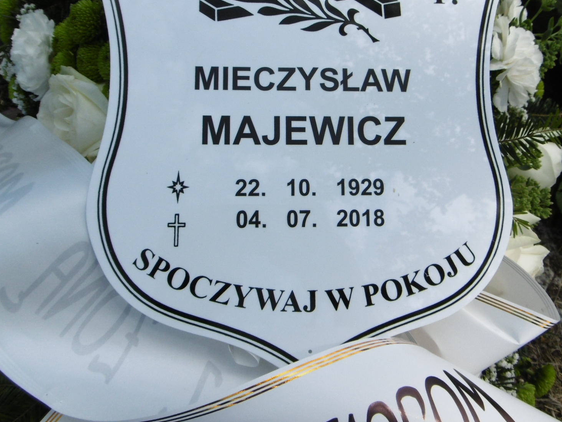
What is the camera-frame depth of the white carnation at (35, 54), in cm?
40.0
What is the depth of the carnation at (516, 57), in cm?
39.5
